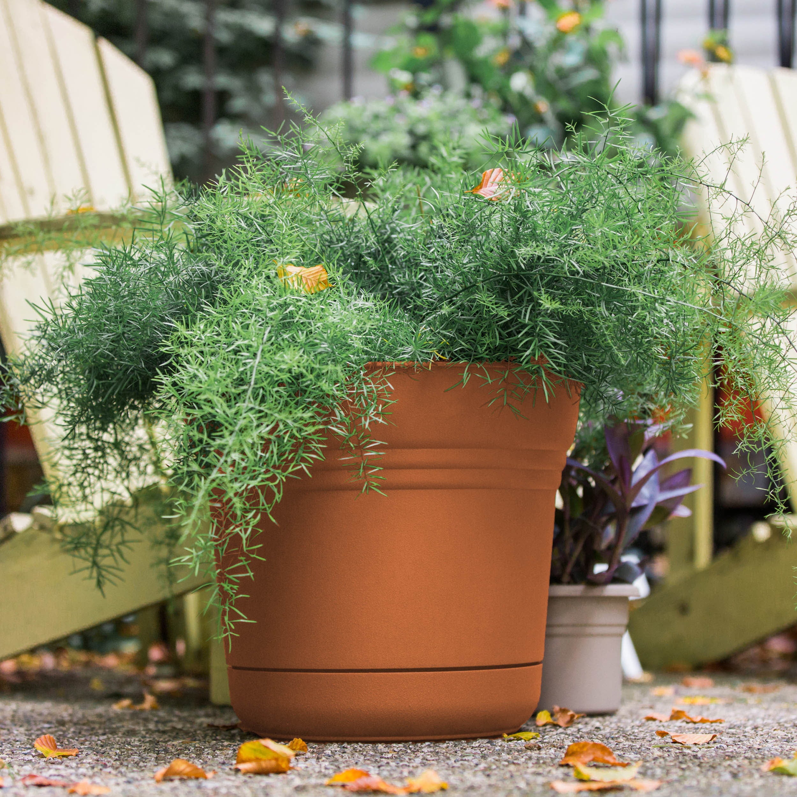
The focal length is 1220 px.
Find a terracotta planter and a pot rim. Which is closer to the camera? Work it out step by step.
Terracotta planter: pixel (409, 574), depth ≈ 109.3 cm
Pot rim: pixel (593, 590), depth ≈ 129.3 cm
Compare the depths: 109.3 < 129.3
Closer to the camera: terracotta planter
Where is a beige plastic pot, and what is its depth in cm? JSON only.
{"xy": [585, 646], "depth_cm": 129.8}
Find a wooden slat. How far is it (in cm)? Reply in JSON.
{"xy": [135, 120], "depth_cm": 183.7}
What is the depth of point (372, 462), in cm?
108.4
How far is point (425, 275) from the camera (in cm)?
113.0
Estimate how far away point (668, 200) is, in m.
1.09
